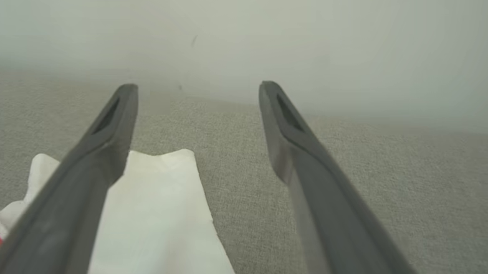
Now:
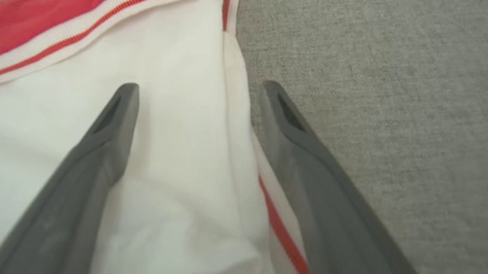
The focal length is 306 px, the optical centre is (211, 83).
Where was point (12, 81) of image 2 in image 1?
out of view
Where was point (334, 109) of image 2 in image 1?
out of view
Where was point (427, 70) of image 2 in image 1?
out of view
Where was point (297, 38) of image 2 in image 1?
out of view
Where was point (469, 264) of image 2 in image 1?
out of view
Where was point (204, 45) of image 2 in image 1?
out of view
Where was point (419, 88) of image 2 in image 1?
out of view
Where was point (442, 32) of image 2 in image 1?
out of view
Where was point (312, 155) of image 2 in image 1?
on the gripper
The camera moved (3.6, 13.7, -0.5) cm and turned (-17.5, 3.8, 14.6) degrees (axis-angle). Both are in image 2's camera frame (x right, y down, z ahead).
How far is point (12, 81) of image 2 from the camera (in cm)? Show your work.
Same point in image 1: out of view, so can't triangulate
Depth by eye ≈ 13.4 cm
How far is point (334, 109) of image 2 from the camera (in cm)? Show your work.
Same point in image 1: out of view, so can't triangulate
Depth by eye ≈ 11.2 cm
